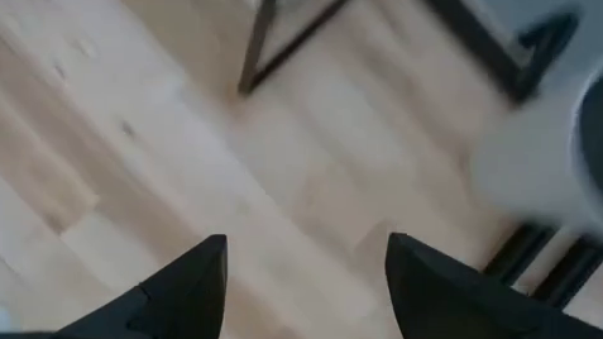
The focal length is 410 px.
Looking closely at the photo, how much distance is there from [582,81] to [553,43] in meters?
0.167

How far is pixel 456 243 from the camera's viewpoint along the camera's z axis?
415 millimetres

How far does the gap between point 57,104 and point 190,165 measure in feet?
0.404

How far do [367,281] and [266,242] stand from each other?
10.3 cm

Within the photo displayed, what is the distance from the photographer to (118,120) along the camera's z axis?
34.8 cm

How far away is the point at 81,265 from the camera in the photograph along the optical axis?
329 millimetres

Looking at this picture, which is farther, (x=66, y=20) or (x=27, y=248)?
(x=66, y=20)

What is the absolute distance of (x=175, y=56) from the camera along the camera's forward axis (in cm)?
36.6

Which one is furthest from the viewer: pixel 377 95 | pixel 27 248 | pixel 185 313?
pixel 377 95

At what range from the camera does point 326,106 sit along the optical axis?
0.396m

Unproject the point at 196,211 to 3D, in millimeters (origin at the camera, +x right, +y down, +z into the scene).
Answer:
(-93, 37, 357)

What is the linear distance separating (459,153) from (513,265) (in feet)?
0.390

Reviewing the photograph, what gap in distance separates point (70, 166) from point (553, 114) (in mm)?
376

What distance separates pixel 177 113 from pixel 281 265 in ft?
0.540

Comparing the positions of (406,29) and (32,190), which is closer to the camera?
(32,190)

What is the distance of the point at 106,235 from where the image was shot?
0.336 metres

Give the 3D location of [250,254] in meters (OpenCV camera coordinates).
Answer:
(-0.046, 0.076, 0.365)

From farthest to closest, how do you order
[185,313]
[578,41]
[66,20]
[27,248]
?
1. [578,41]
2. [66,20]
3. [27,248]
4. [185,313]

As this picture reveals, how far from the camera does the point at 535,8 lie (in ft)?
1.486

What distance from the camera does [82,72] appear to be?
13.58 inches

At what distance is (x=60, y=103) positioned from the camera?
338mm

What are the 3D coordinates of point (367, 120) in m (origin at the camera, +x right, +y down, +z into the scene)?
(0.062, -0.046, 0.405)

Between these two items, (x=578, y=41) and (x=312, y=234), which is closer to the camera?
(x=312, y=234)
